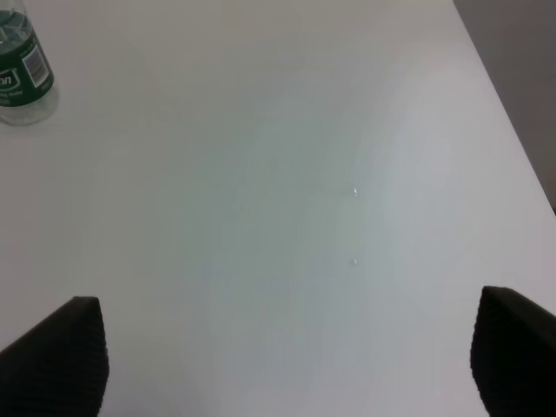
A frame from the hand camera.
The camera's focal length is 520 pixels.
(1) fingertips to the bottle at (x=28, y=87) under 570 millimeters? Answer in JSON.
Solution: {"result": true}
